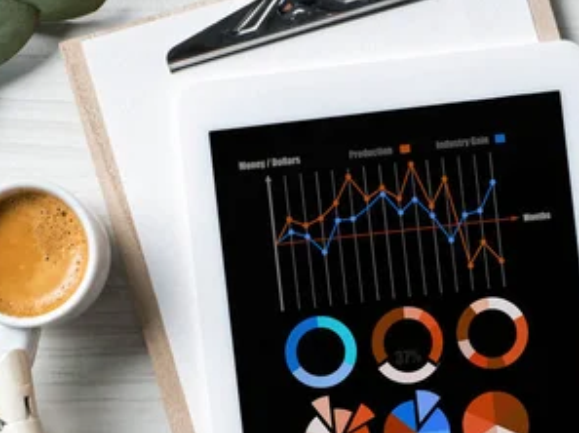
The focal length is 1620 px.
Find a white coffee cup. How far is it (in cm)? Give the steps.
Pixel: (77, 299)
Edges: (8, 184), (57, 322)
Size in the image = sqrt((57 - 8)^2 + (322 - 184)^2) = 146 px
Actual size: about 5.9 cm
Depth = focal length * actual size / size in the image = 1620 * 5.9 / 146 = 65.5 cm
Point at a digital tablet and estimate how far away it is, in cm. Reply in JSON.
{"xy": [410, 354], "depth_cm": 67.9}
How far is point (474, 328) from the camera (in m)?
0.680
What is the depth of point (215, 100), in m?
0.680
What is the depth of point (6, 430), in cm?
63.9
